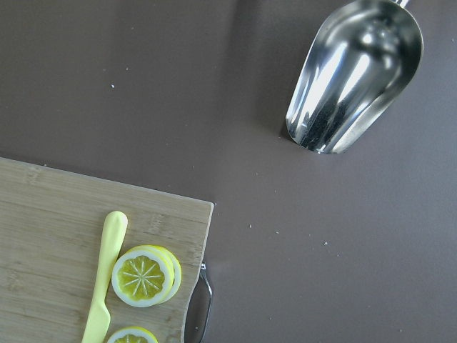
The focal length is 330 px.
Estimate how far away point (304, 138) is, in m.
0.332
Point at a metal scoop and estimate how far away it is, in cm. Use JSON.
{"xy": [365, 53], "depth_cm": 31.3}
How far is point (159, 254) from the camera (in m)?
0.322
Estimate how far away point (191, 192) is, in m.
0.347
